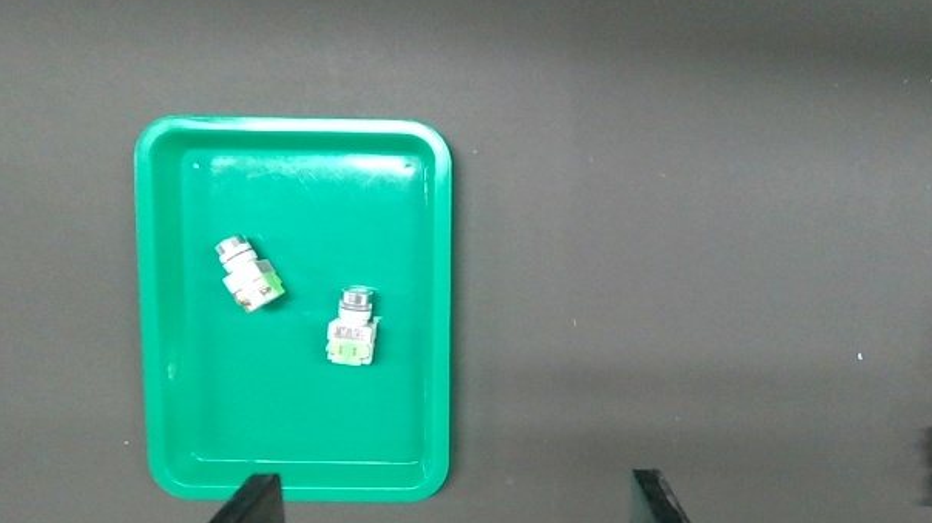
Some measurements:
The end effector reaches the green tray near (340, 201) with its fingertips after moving 129 mm to the left, 105 mm up and 374 mm forward.
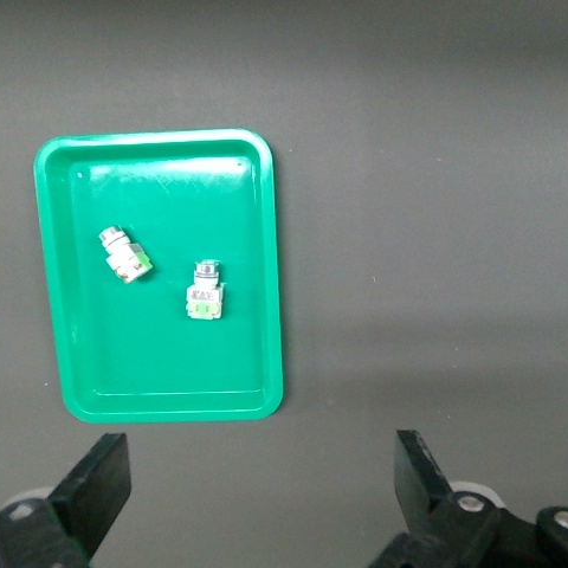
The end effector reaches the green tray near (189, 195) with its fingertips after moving 109 mm to the left, 137 mm up and 379 mm forward.
